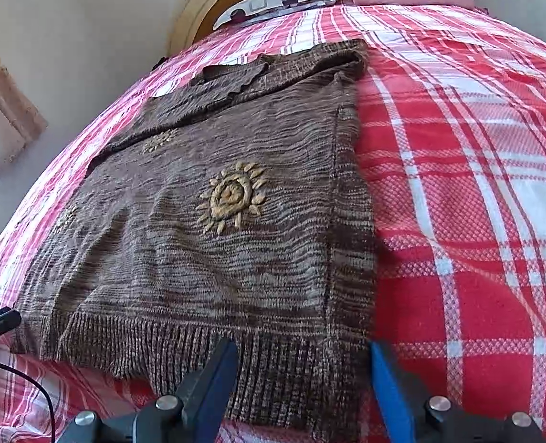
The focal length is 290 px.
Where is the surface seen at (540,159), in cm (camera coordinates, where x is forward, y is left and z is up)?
(12.6, -16.7, 5.0)

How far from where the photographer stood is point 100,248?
0.22 meters

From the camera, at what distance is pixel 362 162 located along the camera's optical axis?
168 millimetres

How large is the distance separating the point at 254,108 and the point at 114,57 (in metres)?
2.33

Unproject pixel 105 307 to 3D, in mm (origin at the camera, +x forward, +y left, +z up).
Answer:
(174, 119, -54)

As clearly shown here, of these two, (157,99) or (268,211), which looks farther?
(157,99)

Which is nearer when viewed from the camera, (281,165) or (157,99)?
(281,165)

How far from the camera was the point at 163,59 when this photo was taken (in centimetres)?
175.4

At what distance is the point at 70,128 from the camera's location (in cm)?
147.7

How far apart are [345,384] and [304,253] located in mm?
62

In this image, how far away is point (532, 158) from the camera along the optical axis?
128 millimetres

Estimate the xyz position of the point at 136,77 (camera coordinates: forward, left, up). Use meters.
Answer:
(1.946, 1.086, 1.172)

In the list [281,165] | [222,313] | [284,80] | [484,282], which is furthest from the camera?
[284,80]

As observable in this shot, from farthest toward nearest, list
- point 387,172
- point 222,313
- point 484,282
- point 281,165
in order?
point 281,165 > point 387,172 > point 222,313 > point 484,282

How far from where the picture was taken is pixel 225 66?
1.673 feet

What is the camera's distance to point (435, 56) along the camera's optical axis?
1.038 feet

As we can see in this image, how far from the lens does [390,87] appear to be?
23.1 centimetres

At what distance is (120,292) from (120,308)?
0.041 feet

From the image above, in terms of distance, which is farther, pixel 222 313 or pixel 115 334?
pixel 115 334

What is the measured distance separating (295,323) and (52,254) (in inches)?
11.99

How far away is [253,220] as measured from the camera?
0.16 m

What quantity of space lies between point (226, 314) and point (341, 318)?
2.19 inches
